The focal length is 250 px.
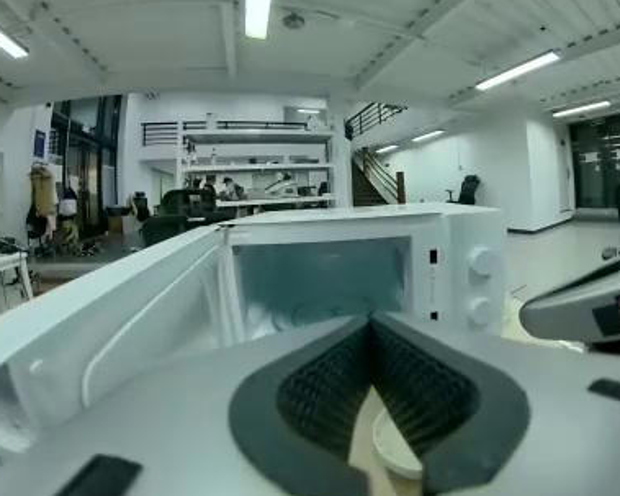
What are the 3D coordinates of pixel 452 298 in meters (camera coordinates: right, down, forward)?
(0.207, 0.084, 0.334)

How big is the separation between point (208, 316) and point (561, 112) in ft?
21.700

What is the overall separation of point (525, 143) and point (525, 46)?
211.8cm

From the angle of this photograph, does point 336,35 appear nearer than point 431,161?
Yes

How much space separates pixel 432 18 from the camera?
157.2 centimetres

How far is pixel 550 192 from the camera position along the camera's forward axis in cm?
348.6

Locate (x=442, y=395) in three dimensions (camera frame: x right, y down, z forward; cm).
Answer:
(3.9, 4.9, 6.8)

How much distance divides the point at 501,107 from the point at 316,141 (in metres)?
3.907

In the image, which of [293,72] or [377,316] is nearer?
[377,316]

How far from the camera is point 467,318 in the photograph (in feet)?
1.079

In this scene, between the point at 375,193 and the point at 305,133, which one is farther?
the point at 375,193

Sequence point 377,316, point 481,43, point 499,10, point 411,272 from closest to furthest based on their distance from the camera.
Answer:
point 377,316, point 411,272, point 499,10, point 481,43

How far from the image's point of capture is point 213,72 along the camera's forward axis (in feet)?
9.422

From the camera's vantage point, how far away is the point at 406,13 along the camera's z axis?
1.678 meters

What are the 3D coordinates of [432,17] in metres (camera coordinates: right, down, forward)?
(1.123, -2.281, 1.563)

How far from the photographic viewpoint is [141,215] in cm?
529.0

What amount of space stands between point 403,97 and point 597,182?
5.080m

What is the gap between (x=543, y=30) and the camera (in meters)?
1.314

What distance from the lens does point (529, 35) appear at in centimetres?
148.8

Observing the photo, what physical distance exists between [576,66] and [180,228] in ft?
17.462

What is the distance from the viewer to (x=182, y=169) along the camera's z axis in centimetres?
263.8

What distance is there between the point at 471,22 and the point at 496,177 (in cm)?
336.8

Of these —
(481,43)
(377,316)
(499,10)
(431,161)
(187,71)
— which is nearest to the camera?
(377,316)
